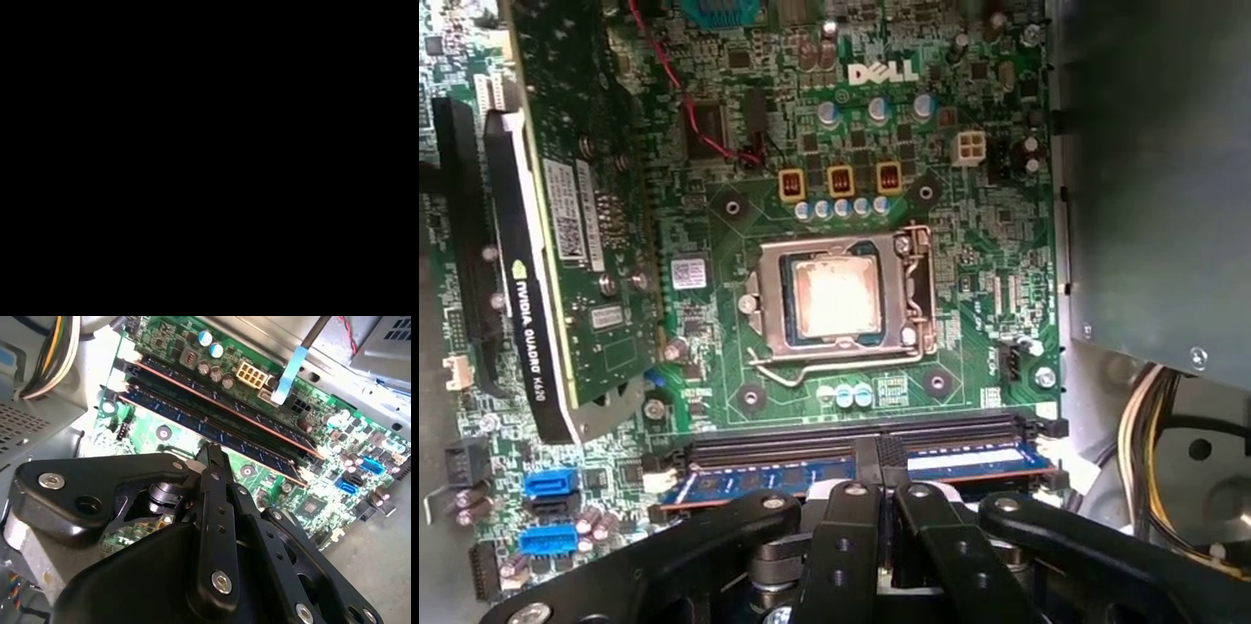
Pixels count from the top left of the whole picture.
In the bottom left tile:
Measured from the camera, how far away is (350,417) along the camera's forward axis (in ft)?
0.623

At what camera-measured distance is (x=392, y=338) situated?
0.151 m

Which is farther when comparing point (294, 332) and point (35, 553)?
point (294, 332)

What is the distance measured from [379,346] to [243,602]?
0.178 meters

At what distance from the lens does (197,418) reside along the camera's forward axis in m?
0.173

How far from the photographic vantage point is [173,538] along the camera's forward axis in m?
0.078

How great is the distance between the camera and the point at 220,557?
2.76 inches

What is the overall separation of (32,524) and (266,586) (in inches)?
2.58

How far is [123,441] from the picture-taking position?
19.8 centimetres

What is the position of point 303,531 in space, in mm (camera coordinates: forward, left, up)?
(113, -44, -28)

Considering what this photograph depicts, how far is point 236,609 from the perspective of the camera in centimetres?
6.4

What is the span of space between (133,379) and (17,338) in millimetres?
85

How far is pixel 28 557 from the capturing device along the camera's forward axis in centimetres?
6.6

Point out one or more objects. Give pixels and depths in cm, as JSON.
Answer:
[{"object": "ram", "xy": [174, 415], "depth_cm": 16.3}]

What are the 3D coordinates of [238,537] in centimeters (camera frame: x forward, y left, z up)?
(9.9, -1.3, -2.6)

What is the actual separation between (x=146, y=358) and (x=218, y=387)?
49mm

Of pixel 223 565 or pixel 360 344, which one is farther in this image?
pixel 360 344

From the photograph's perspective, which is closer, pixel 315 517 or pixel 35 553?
pixel 35 553
